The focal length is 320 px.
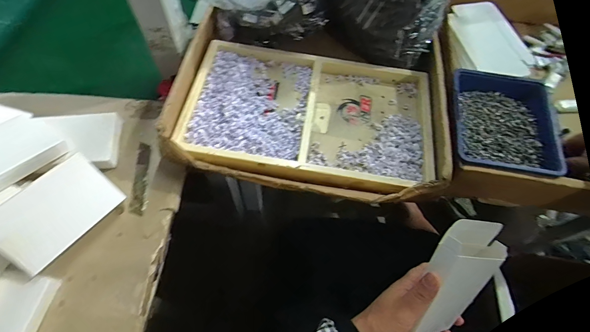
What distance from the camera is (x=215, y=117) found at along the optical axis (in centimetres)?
41.6

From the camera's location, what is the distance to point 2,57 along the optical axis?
1.597ft

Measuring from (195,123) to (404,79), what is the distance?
306mm

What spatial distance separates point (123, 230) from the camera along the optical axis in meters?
0.37

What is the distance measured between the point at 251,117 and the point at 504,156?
322mm

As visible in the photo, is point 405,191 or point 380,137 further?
point 380,137

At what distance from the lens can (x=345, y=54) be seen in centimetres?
52.5

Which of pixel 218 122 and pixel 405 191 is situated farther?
pixel 218 122

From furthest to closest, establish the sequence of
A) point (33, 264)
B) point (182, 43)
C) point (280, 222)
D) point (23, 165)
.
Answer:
point (280, 222)
point (182, 43)
point (23, 165)
point (33, 264)

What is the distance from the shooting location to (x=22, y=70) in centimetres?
49.2

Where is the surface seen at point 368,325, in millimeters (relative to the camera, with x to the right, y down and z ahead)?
(76, 165, 331)

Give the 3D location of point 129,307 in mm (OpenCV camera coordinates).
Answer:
(-170, 146, 328)

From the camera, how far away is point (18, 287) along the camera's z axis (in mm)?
316

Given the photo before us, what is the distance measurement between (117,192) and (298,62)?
0.30 meters

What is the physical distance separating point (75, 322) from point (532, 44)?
0.73 m

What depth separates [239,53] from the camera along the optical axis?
48.0 cm

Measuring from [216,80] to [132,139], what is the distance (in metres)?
0.14

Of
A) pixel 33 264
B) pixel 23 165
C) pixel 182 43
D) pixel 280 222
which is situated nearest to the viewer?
pixel 33 264

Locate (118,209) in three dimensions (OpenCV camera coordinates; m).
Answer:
(-0.209, 0.051, 0.377)

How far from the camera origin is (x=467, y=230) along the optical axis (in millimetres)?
316

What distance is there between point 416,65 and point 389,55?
42 millimetres

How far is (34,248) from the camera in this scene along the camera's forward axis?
319 millimetres

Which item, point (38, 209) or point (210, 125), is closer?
point (38, 209)
